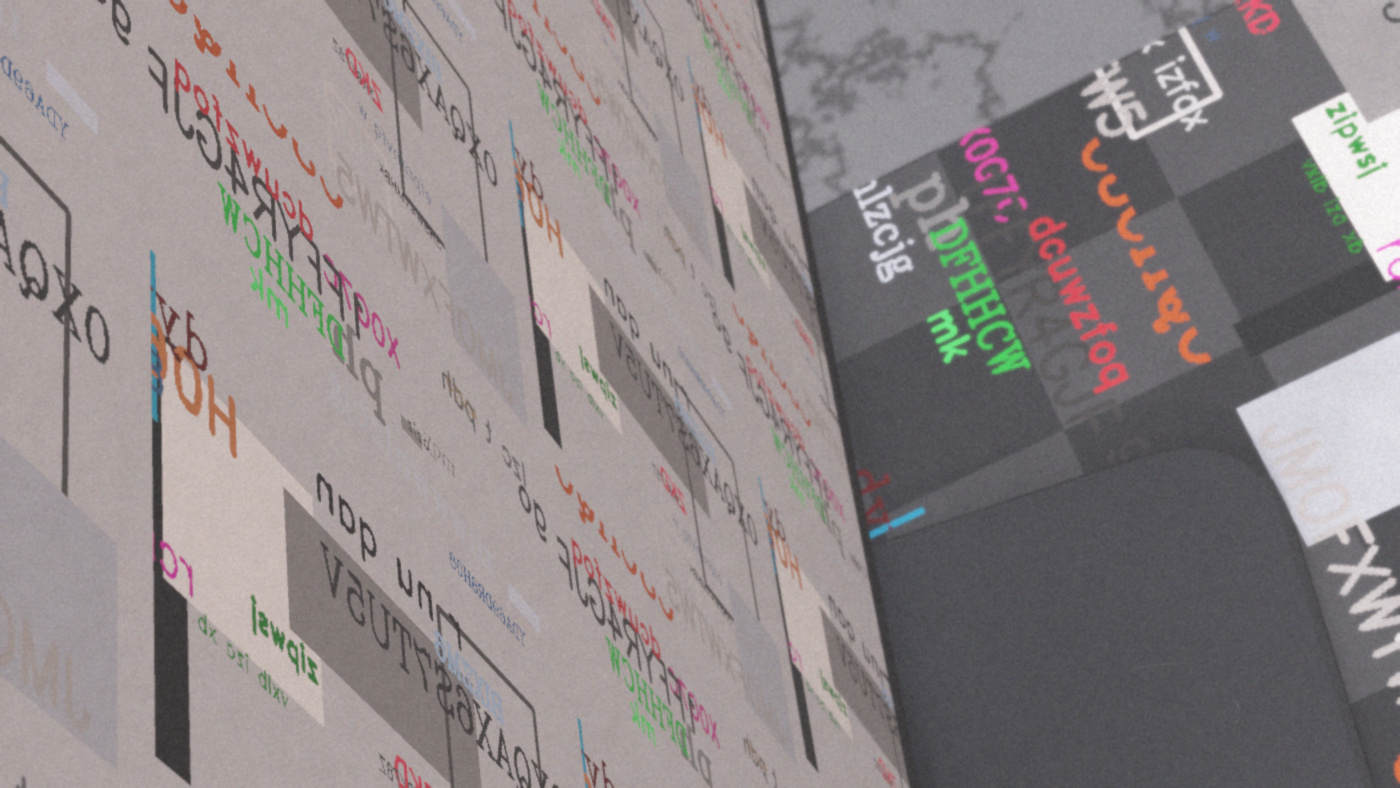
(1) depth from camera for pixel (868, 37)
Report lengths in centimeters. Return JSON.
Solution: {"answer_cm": 206.1}
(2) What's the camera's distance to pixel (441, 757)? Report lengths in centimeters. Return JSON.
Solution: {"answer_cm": 32.0}
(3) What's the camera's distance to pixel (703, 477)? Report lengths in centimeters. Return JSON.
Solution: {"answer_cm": 47.8}
